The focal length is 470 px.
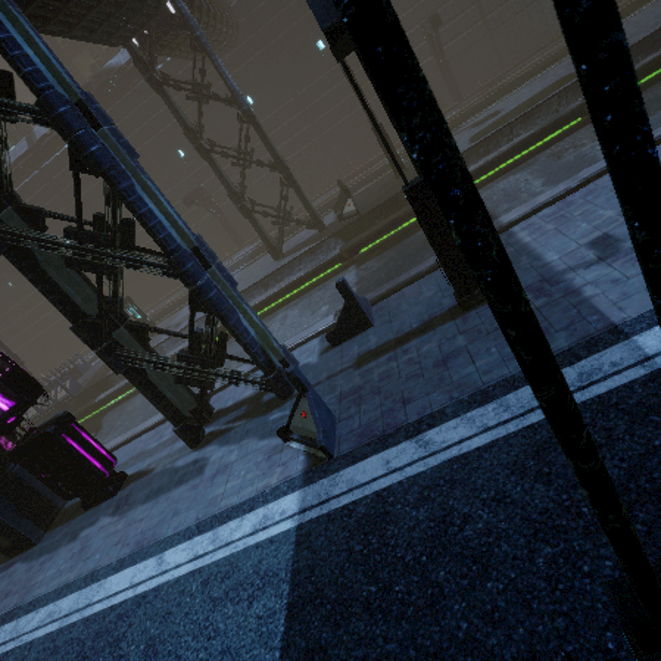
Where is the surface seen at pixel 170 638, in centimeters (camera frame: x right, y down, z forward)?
(-219, 421, 618)

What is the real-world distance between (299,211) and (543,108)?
1776cm

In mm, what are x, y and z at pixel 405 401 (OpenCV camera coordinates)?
(1221, 1170, 7559)

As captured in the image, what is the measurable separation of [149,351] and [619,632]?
9.94 metres

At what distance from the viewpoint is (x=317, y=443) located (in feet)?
24.1

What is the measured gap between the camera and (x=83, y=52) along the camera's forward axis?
137 feet

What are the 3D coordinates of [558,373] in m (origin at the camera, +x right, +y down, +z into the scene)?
(0.45, 0.09, 0.91)

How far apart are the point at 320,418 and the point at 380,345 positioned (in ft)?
8.52

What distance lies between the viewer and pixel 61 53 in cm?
4171

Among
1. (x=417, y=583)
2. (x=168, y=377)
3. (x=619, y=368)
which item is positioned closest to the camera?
(x=417, y=583)

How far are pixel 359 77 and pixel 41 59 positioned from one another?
26.7 metres

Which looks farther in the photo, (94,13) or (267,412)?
(94,13)

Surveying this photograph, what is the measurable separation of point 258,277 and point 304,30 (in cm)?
1779

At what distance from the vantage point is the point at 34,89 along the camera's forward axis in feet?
25.4

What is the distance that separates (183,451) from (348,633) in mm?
7362

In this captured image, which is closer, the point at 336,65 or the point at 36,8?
the point at 36,8

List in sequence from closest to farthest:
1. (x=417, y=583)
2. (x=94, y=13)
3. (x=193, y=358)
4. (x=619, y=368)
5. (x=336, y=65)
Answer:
1. (x=417, y=583)
2. (x=619, y=368)
3. (x=193, y=358)
4. (x=94, y=13)
5. (x=336, y=65)

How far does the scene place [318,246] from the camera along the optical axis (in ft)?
69.9

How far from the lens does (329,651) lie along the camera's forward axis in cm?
468

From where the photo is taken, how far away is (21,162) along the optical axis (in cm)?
3509

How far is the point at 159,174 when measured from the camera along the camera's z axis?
1368 inches

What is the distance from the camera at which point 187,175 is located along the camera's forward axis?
34931mm

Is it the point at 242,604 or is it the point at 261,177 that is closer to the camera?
the point at 242,604
